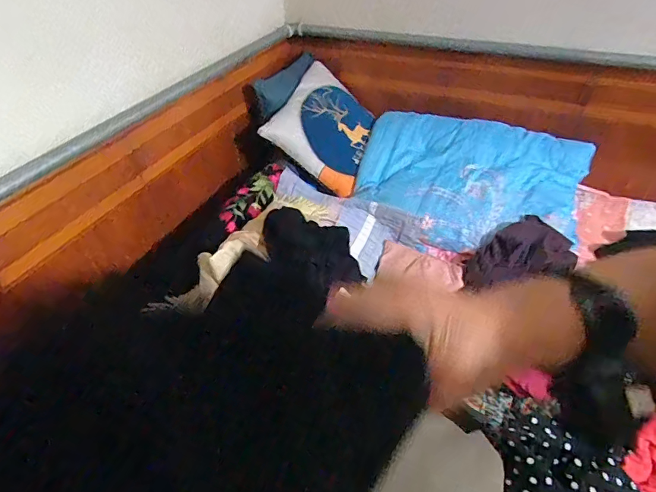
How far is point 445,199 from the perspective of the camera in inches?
45.86

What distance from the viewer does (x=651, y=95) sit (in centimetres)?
110.0

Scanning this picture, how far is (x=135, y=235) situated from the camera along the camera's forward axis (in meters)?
1.04

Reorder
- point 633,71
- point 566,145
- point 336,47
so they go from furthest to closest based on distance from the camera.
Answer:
point 336,47
point 566,145
point 633,71

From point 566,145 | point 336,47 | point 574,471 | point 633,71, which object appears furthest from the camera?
point 336,47

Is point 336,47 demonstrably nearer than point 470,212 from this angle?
No

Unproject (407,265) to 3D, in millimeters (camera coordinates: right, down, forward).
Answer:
(208, 52, 1130)

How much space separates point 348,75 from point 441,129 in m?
0.40

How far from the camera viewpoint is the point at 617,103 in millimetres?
1157

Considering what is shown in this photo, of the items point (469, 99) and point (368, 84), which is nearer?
point (469, 99)

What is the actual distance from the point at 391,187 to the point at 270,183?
13.78 inches

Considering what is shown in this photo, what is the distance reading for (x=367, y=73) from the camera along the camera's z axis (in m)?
1.42

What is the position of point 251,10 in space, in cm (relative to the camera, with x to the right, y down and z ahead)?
(-24.6, -75.8, 138.5)

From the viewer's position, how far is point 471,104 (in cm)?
135.1

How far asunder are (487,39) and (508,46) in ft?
0.23

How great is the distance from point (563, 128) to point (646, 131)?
21.2 cm

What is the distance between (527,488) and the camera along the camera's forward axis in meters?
0.64

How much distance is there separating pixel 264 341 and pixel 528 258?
0.69m

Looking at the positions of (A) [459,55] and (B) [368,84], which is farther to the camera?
(B) [368,84]

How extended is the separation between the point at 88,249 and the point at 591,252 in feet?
4.21

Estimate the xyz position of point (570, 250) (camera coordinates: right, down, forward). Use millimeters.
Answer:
(613, 11, 1088)

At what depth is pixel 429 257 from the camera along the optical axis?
1.13m

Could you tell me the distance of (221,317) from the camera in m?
0.95
